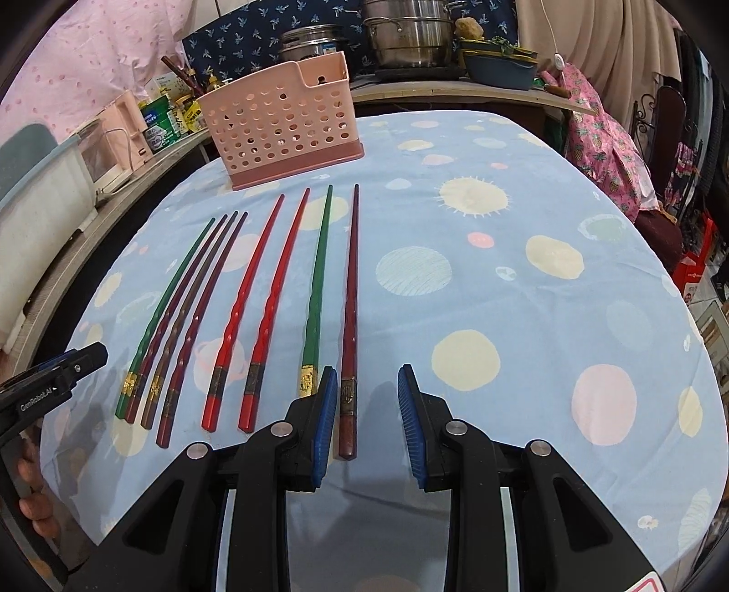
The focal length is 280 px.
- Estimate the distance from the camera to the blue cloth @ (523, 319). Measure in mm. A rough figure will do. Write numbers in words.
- one hundred forty-one millimetres
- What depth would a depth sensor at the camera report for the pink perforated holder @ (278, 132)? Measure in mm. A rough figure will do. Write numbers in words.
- two hundred eighty-one millimetres
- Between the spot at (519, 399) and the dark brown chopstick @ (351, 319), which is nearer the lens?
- the spot at (519, 399)
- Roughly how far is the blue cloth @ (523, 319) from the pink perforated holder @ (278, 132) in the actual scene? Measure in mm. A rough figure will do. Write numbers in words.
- three hundred twenty-three millimetres
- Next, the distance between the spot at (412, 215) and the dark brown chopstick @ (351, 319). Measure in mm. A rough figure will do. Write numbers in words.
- one hundred eight millimetres
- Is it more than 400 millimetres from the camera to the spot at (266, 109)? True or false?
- false
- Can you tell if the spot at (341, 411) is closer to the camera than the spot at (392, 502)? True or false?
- false
